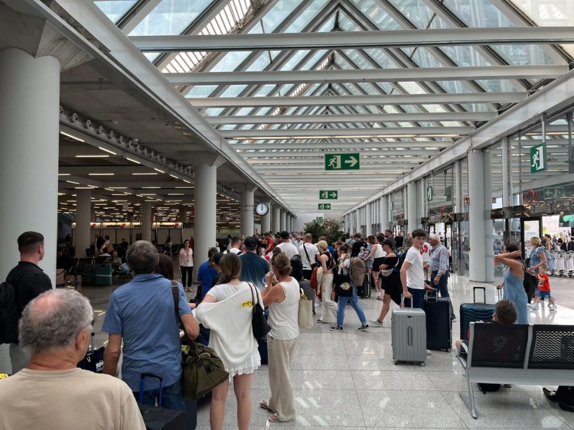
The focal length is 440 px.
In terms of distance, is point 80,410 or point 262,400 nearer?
point 80,410

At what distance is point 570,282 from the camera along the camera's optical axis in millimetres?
16562

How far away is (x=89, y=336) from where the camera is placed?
1.60 m

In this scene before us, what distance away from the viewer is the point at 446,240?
2086cm

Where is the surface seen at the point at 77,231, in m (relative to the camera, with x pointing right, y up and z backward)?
(-12.09, -0.95, -25.45)

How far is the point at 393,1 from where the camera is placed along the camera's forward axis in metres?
11.5

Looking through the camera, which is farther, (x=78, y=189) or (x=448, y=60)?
(x=78, y=189)

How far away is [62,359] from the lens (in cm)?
150

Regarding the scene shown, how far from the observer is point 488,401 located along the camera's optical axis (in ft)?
15.4

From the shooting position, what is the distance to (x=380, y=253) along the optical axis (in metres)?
11.9

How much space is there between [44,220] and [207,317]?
124 inches

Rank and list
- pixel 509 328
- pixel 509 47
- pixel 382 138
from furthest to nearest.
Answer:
pixel 382 138 > pixel 509 47 > pixel 509 328

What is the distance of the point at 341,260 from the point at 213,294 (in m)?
5.05

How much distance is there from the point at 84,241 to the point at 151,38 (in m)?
20.0

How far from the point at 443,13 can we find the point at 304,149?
9.98m

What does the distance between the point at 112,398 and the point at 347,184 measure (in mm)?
31142

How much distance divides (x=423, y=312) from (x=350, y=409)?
2.08 metres

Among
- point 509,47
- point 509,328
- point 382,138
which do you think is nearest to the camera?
point 509,328

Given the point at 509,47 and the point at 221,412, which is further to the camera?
the point at 509,47

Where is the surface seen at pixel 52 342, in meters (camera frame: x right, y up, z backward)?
(-0.78, -0.43, -1.48)

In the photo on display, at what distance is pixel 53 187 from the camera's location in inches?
217

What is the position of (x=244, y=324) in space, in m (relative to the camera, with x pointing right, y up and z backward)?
(-0.34, -0.87, -3.52)

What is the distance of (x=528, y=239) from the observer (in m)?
13.6
